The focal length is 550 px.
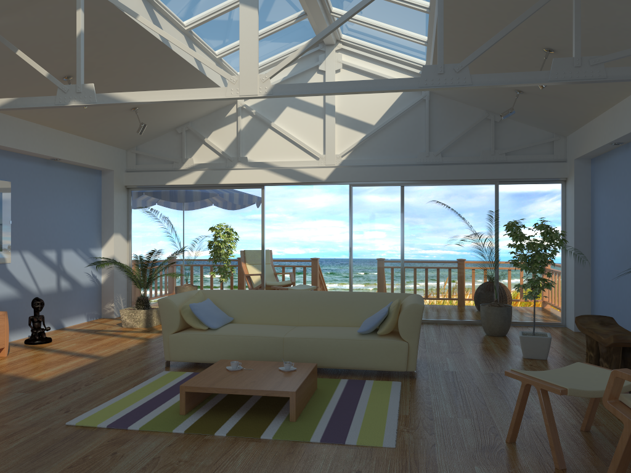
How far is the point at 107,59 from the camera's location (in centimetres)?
564

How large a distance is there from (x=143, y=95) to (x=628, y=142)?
4840mm

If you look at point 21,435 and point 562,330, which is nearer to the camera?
point 21,435

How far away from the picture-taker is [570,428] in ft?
11.3

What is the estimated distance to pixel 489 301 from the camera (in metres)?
7.52

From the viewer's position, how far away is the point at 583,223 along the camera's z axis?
6958mm

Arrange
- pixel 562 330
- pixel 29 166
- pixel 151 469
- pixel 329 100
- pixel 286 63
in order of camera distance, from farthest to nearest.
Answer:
pixel 329 100, pixel 562 330, pixel 29 166, pixel 286 63, pixel 151 469

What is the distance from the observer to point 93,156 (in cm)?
761

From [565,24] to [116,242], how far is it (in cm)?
654

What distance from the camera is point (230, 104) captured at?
8.20 meters

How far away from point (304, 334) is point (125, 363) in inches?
70.4

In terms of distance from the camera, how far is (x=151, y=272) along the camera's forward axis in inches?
289

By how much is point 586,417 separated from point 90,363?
167 inches

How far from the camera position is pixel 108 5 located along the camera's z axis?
4.78 meters

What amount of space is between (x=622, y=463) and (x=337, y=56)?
21.5 feet

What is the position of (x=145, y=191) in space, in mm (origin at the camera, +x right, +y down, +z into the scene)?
(-2634, -693, 8479)

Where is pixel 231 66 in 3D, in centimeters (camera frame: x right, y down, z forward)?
(-119, -239, 771)

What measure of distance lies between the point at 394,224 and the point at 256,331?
134 inches

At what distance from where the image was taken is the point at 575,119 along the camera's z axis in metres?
6.46

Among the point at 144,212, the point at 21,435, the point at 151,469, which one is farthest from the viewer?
the point at 144,212

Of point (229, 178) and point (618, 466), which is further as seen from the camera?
point (229, 178)

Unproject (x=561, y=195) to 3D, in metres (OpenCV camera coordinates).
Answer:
(3.33, -0.55, 7.40)

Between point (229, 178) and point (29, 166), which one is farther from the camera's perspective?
point (229, 178)
